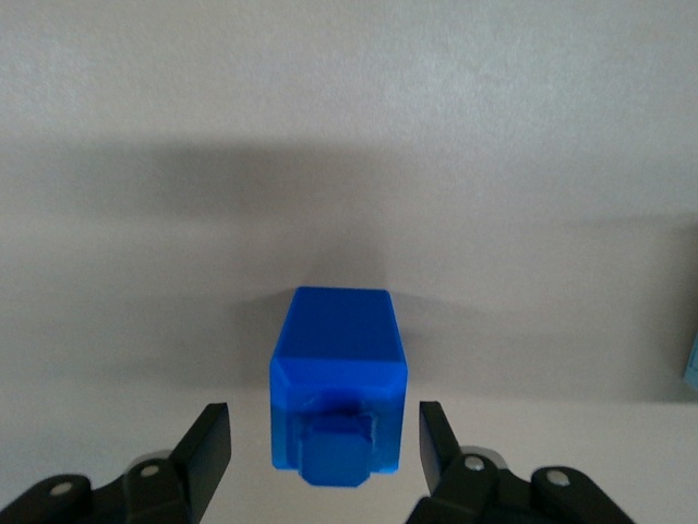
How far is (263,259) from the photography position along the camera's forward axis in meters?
0.196

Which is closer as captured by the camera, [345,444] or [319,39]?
[345,444]

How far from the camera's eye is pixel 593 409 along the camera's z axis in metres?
0.221

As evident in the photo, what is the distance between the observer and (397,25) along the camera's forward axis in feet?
0.548

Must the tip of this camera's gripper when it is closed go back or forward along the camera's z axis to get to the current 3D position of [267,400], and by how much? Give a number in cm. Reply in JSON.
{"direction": "forward", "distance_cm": 6.3}

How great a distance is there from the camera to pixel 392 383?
135 millimetres

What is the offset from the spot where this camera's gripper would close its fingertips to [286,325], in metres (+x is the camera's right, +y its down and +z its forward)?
(-0.016, -0.029, 0.007)

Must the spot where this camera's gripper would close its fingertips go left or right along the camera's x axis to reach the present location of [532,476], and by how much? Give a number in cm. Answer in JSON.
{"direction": "right", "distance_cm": 5.2}

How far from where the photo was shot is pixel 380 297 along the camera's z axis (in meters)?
0.191

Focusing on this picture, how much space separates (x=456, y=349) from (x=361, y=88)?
130mm

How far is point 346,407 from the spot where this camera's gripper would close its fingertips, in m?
0.021

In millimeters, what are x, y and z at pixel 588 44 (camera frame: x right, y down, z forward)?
(96, -89, 170)

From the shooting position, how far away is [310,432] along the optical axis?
0.127 meters

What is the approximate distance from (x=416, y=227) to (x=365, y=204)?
25mm

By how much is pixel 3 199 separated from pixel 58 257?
0.033m

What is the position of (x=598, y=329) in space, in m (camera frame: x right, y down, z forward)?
(0.121, 0.033, 0.207)

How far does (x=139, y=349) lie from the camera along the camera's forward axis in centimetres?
20.9

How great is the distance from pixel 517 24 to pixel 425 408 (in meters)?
0.153

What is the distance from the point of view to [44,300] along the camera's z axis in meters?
0.200

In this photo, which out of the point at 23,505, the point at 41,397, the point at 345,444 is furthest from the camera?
the point at 41,397

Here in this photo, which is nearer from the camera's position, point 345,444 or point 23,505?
point 23,505

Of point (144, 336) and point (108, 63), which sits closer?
point (108, 63)

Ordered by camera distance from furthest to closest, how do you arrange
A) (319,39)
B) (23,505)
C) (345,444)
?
1. (319,39)
2. (345,444)
3. (23,505)

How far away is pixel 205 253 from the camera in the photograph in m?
0.195

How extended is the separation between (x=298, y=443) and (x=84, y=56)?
17.3 centimetres

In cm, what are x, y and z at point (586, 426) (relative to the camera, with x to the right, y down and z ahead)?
(12.5, 8.8, 22.4)

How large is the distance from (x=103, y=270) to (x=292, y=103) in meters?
0.118
